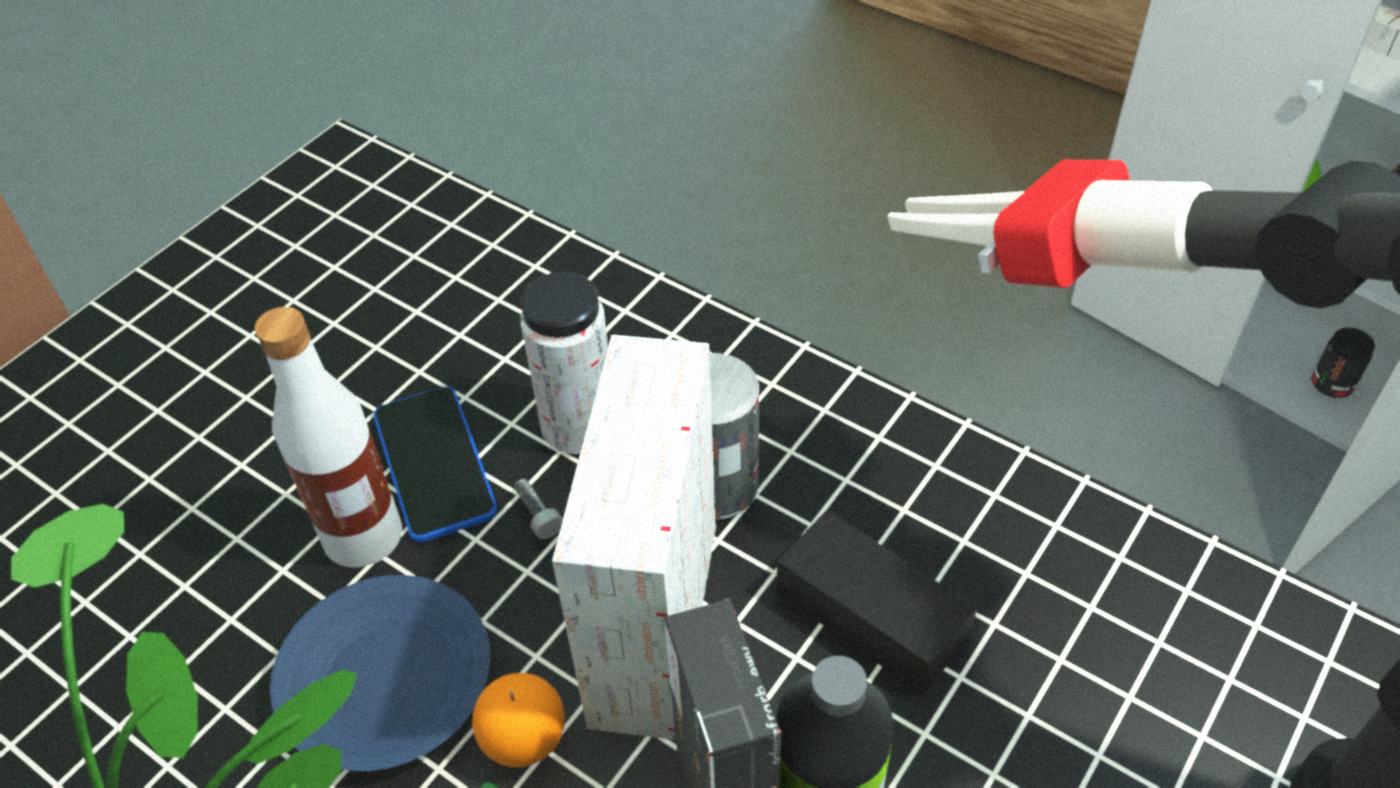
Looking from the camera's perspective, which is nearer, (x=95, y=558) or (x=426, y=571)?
(x=95, y=558)

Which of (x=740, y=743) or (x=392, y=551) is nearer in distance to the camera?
(x=740, y=743)

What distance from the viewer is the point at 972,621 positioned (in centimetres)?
89.8

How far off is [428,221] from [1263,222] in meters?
0.779

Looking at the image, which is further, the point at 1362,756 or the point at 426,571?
the point at 426,571

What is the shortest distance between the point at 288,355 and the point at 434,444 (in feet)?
0.763

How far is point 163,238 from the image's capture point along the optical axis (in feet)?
8.057

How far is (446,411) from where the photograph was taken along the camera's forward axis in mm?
1059

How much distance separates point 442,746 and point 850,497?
0.351 m

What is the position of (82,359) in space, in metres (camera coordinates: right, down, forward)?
(-0.528, -0.030, 1.120)

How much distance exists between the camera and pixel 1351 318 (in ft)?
7.189

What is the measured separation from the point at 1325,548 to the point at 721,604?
1.511m

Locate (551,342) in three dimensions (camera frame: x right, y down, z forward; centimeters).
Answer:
(-10.6, -3.7, 93.6)

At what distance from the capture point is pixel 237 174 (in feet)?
8.435

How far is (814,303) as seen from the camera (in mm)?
2297

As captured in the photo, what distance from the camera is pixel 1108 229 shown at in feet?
2.367

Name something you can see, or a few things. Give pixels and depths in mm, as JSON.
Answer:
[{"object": "box", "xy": [637, 529], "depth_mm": 738}]

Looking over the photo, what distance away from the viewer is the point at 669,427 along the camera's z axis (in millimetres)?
786
